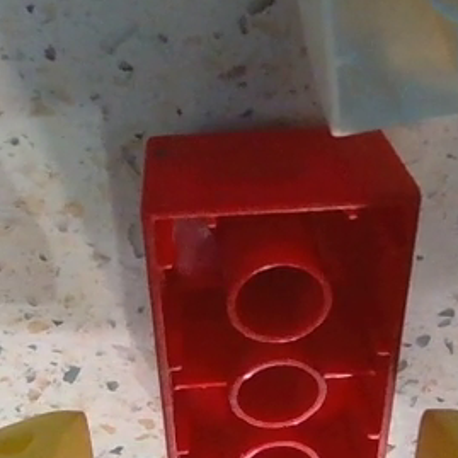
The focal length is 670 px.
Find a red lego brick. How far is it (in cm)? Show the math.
Position in the image: (281, 232)
Endpoints: (157, 344), (400, 330)
Span in the image = √((400 - 157)² + (344 - 330)²) = 243 px
True span ≈ 3.1 cm
Distance from the camera = focal length · true span / span in the image = 670 · 3.1 / 243 = 8.5 cm
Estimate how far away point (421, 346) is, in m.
0.119
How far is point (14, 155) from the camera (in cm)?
9.3
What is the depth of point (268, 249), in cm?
7.9
